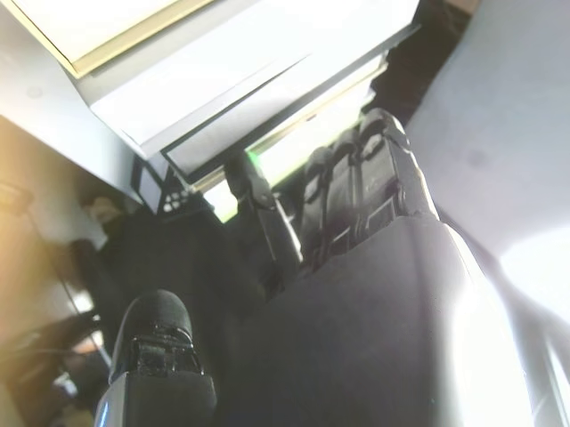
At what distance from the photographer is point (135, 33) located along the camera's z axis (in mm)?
84

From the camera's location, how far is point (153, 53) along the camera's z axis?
0.285 ft

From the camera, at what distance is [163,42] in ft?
0.287

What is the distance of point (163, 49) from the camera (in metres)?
0.087
